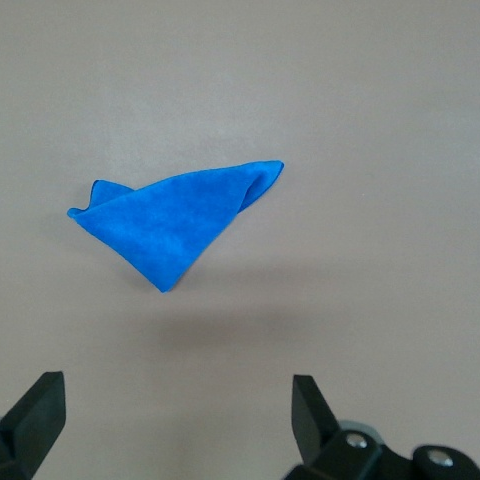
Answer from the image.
**Along the approach direction, how far must the gripper still advance to reach the blue towel @ <159, 225> (inches)? Return JSON.**
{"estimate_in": 14.3}

**Per the end effector's camera, does it need to go up or down to point at the blue towel @ <159, 225>? Return JSON.**
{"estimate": "up"}

**Based on this wrist cam shot, is the blue towel @ <159, 225> left of where the TCP is now? Return JSON.**
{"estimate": true}

